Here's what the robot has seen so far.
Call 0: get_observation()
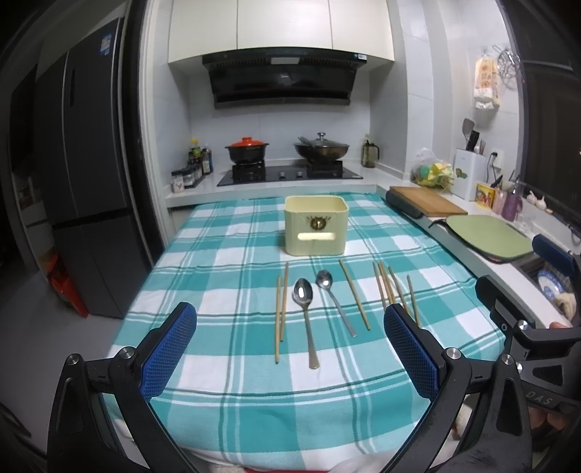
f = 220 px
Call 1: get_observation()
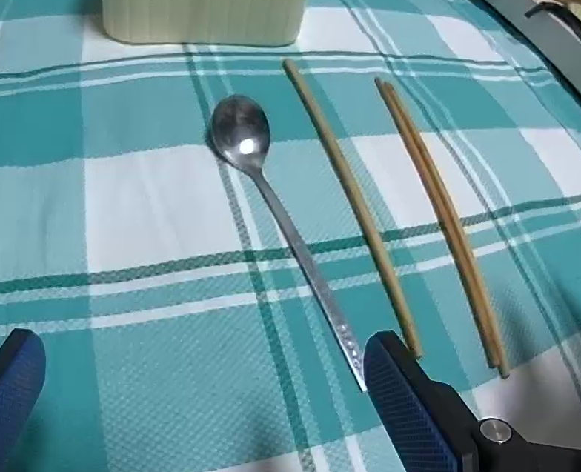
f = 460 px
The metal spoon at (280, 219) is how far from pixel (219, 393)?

9.9cm.

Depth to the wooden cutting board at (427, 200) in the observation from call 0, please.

74.6cm.

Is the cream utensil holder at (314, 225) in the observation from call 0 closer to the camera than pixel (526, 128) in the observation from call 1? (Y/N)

N.

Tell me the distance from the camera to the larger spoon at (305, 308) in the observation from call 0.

41.7cm.

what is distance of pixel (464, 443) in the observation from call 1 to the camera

7.6cm.

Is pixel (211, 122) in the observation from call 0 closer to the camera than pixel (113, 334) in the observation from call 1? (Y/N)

N.

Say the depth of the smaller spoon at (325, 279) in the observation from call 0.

47.4cm.

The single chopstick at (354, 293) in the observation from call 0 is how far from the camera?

44.9cm.

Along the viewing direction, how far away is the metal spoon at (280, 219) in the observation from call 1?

24.3cm.

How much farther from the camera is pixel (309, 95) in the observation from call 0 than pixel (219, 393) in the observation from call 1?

101.7cm.

